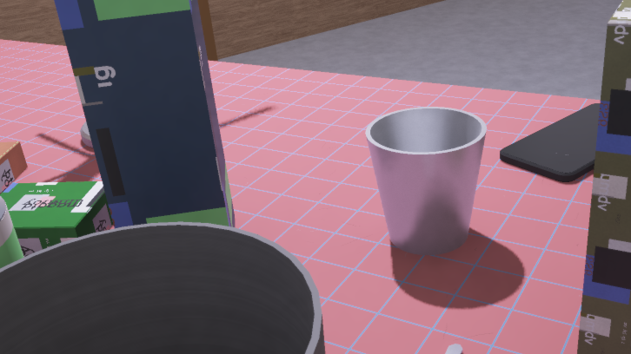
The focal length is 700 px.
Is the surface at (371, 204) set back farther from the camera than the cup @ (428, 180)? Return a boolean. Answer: True
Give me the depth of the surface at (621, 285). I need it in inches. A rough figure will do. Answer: 11
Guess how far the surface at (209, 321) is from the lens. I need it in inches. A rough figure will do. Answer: 15
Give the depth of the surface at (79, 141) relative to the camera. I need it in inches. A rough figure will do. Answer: 28
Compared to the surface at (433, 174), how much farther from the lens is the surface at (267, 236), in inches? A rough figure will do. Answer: 3
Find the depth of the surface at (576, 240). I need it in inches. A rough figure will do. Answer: 19
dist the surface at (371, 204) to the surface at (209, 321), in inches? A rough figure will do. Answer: 8
